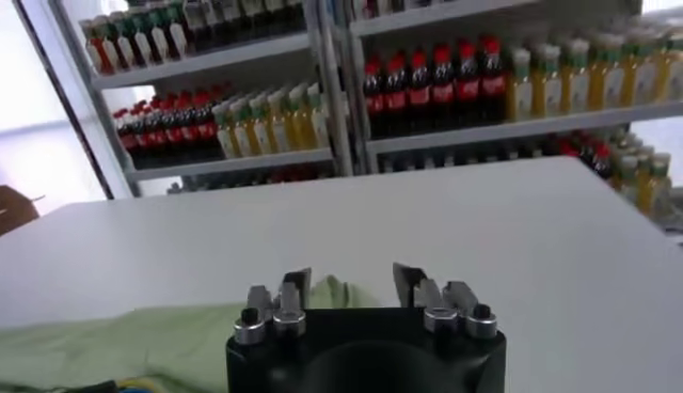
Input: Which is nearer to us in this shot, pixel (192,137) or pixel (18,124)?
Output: Pixel (192,137).
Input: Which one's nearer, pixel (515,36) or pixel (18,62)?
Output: Pixel (515,36).
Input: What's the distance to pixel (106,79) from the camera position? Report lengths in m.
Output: 1.16 m.
